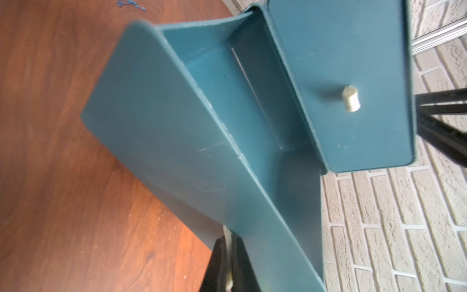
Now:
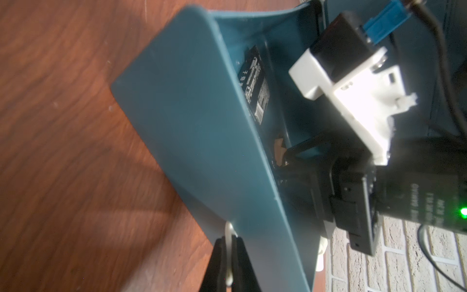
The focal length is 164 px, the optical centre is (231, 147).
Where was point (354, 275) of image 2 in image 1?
[342, 258]
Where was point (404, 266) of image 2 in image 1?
[382, 240]
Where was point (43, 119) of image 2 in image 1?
out of view
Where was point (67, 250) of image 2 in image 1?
out of view
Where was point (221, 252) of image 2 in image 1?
on the gripper
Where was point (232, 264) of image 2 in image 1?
on the gripper
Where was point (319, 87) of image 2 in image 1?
moved
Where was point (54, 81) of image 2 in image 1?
out of view
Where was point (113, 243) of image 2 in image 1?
out of view
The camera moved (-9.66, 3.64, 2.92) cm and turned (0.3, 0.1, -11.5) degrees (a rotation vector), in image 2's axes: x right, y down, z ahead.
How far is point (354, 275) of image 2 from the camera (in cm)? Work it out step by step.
Same point in image 1: (342, 258)
Lens distortion: small, but non-square pixels can throw off triangulation
Depth ≈ 51.0 cm
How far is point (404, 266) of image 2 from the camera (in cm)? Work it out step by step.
Same point in image 1: (382, 240)
Lens distortion: small, but non-square pixels can throw off triangulation
Depth ≈ 45.4 cm
